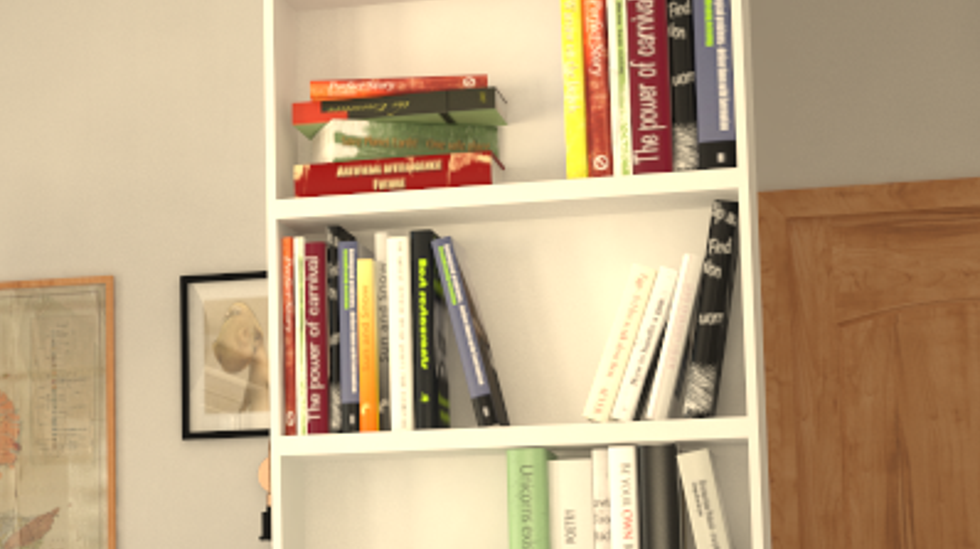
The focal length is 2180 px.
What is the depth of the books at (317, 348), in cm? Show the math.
Opposite edges: (316, 239), (319, 434)
Real span: about 29.8 cm
Span in the image = sqrt((319 - 316)^2 + (434 - 239)^2) = 195 px
Depth = focal length * real span / span in the image = 2180 * 29.8 / 195 = 333.1 cm
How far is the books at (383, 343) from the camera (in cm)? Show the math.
Opposite edges: (383, 231), (384, 430)
Real span: about 30.4 cm
Span in the image = sqrt((384 - 383)^2 + (430 - 231)^2) = 199 px
Depth = focal length * real span / span in the image = 2180 * 30.4 / 199 = 333.0 cm
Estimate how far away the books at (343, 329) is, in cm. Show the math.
Opposite edges: (342, 227), (346, 433)
Real span: about 31.5 cm
Span in the image = sqrt((346 - 342)^2 + (433 - 227)^2) = 206 px
Depth = focal length * real span / span in the image = 2180 * 31.5 / 206 = 333.3 cm
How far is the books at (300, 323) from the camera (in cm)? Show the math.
Opposite edges: (299, 236), (299, 435)
Real span: about 30.7 cm
Span in the image = 435 - 236 = 199 px
Depth = focal length * real span / span in the image = 2180 * 30.7 / 199 = 336.3 cm
